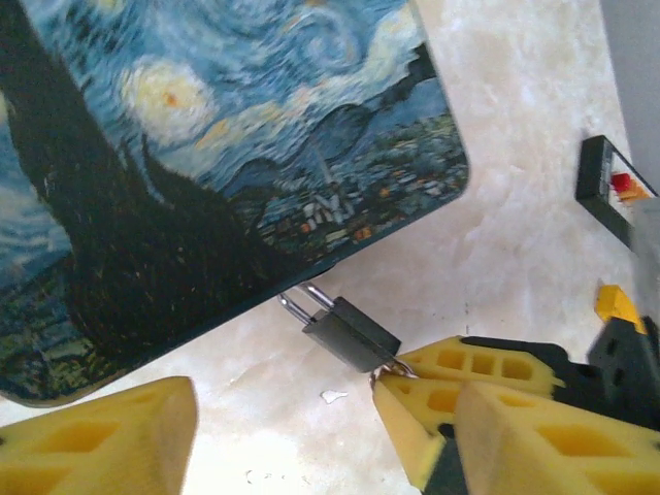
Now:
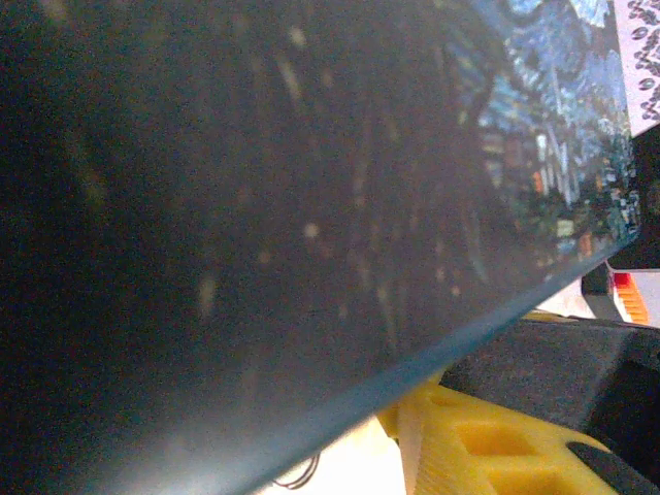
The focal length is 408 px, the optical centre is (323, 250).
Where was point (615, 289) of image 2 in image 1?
[613, 192]
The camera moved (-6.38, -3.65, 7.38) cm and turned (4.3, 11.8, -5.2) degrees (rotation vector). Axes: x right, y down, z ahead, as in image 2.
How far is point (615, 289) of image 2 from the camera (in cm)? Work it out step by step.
Match in image 1: (613, 192)
Lens distortion: small
Without the rotation = (613, 192) rotated by (-4.3, -11.8, 5.2) degrees = (502, 248)
Disparity in x = 502 - 615 = -113 px
Pixels from centre = 502 - 323 = 179 px
Depth = (focal length * move right - pixels from centre * move ahead) / disparity = (408 * (-6.38) - 179 * 7.38) / (-113) = (-2603.04 - 1321.02) / (-113) = -3924.06 / (-113) = 34.7 cm
